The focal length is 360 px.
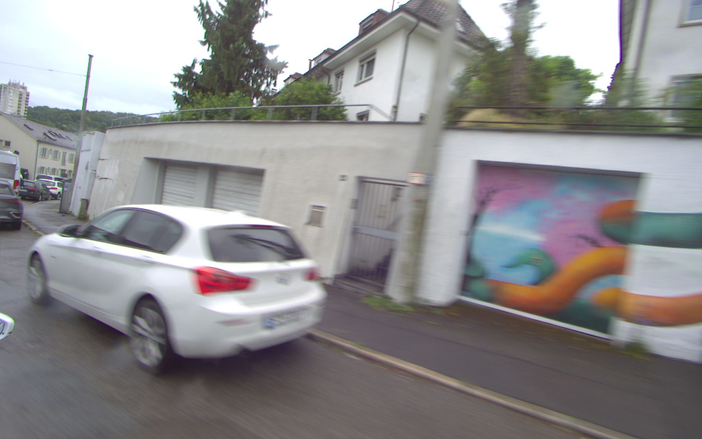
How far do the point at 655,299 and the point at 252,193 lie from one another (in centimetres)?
879

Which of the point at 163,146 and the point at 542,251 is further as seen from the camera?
the point at 163,146

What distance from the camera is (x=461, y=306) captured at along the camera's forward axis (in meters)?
6.17

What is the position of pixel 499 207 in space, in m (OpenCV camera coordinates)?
(2.55, -0.37, 6.25)

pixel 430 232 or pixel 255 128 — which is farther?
pixel 255 128

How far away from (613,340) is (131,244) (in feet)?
21.4

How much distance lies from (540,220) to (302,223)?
4655 millimetres

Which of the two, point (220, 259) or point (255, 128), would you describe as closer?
point (220, 259)

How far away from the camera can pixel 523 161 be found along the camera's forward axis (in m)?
5.80

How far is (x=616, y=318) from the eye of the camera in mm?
5344

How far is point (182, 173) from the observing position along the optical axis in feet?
40.4

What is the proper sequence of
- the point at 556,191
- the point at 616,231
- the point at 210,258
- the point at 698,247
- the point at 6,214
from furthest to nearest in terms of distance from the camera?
the point at 6,214
the point at 556,191
the point at 616,231
the point at 698,247
the point at 210,258

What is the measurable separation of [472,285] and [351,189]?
295 centimetres

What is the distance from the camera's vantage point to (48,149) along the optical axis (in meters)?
57.0

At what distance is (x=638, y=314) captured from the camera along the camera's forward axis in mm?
4846

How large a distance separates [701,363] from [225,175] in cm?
1086

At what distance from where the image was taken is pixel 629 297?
16.3ft

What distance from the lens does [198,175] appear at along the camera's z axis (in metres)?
11.3

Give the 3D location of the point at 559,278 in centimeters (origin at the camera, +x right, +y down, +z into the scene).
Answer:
(331, 75, 575)

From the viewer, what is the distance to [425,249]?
6371mm

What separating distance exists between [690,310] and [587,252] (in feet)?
4.43

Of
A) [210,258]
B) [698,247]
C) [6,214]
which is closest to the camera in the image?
[210,258]

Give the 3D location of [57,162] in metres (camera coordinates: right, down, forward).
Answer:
(-48.93, -10.74, 59.91)
